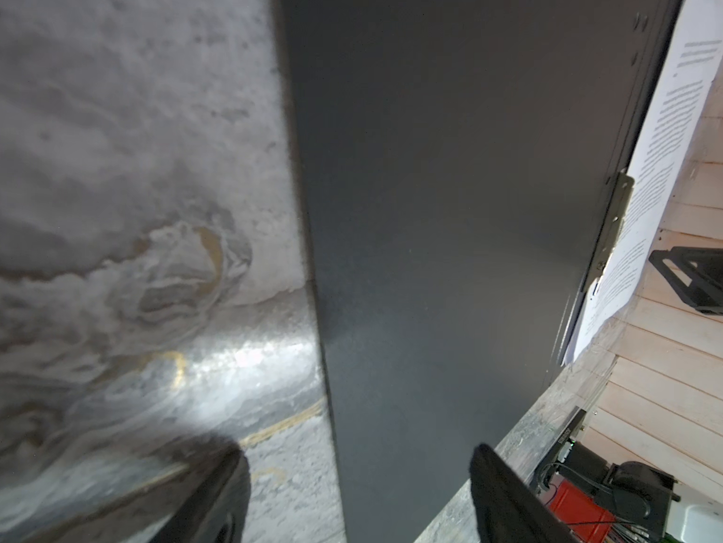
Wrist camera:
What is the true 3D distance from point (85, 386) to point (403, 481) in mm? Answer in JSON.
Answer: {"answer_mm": 157}
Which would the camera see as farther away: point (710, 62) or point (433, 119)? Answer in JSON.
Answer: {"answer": "point (710, 62)"}
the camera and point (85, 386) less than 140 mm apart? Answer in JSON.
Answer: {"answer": true}
